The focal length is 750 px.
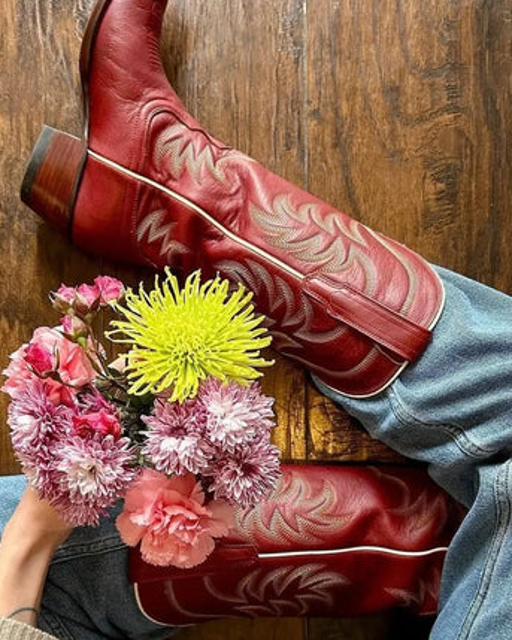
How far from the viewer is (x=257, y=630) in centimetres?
100

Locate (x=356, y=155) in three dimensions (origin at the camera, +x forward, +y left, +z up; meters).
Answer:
(1.00, -0.13, 0.22)

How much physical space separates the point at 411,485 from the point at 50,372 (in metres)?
0.56

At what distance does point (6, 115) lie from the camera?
0.98 m

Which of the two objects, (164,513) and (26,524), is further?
(26,524)

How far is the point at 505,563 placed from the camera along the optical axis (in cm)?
80

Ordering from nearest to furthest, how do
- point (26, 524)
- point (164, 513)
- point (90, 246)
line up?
point (164, 513) → point (26, 524) → point (90, 246)

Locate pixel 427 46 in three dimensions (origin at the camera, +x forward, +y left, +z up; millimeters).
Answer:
(1000, -228, 362)

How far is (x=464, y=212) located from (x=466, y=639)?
531 mm

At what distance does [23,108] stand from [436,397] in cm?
63

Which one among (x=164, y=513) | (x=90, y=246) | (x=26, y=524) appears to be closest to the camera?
(x=164, y=513)

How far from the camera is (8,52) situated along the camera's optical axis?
0.97 m

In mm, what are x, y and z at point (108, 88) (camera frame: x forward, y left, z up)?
(910, 178, 279)

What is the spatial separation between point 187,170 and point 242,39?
8.8 inches

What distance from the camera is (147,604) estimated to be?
861 millimetres

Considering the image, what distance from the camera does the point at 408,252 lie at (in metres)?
0.90

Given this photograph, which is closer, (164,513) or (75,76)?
(164,513)

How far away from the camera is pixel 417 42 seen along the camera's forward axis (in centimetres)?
100

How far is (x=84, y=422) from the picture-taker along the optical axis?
0.50 meters

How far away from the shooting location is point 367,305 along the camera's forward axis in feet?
2.81

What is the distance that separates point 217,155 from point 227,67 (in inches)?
6.1

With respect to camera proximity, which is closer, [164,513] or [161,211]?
[164,513]

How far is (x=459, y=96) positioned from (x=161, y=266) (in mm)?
455
